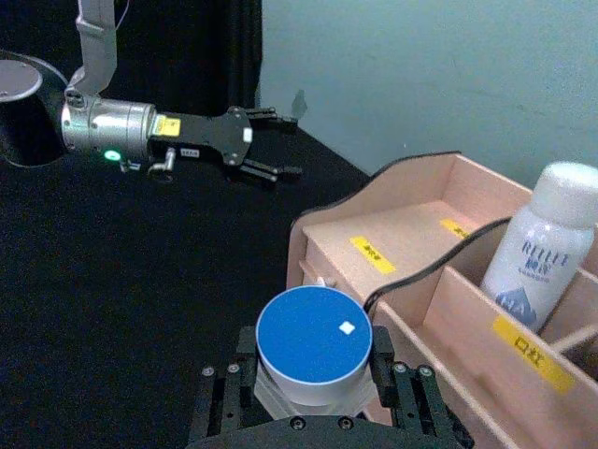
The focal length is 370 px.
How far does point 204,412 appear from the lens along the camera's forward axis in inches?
4.72

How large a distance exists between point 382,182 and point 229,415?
0.895 ft

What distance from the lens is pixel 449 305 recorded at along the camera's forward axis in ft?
0.871

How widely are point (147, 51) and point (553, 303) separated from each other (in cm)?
89.6

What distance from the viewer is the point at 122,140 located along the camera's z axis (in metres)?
0.345

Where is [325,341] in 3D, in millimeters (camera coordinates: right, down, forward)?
(12, 47, 148)

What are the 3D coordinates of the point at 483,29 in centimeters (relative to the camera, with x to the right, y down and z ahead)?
(21.4, -22.4, 41.8)

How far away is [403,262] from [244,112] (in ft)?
0.750

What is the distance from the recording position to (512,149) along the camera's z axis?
0.418 meters

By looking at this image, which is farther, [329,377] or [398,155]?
[398,155]

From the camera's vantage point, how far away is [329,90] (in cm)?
71.1

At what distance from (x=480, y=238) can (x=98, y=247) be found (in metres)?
0.387

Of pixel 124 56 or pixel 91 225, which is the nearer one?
pixel 91 225

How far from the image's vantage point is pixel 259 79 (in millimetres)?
983

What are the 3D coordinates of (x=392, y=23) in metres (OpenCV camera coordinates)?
(0.141, -0.295, 0.536)

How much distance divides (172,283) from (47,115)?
19.1 centimetres

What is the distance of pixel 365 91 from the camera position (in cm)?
61.9

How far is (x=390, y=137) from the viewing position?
1.941 ft

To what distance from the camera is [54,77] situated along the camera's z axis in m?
0.344

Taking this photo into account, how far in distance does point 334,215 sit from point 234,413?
0.242m

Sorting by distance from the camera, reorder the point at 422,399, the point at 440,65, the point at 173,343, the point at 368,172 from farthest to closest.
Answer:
1. the point at 368,172
2. the point at 440,65
3. the point at 173,343
4. the point at 422,399

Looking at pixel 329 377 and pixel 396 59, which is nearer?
pixel 329 377

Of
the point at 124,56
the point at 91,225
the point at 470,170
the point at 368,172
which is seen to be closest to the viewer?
the point at 470,170
